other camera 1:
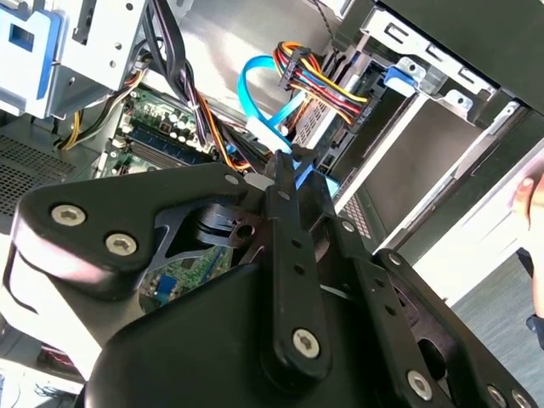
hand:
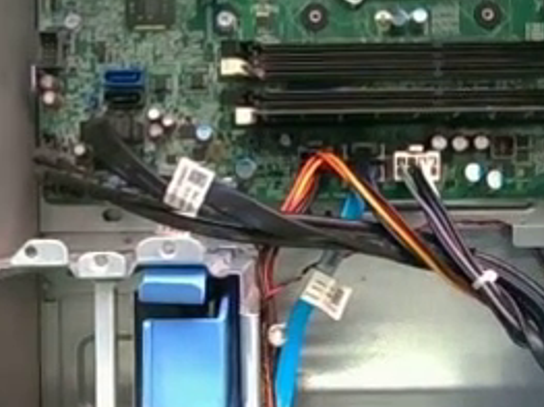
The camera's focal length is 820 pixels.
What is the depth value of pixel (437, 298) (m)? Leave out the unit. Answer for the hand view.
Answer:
0.372
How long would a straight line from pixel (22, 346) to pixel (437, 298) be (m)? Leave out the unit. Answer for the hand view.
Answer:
0.183
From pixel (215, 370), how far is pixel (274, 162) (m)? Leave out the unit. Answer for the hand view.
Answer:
0.154
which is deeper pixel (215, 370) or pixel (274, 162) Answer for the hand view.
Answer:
pixel (274, 162)
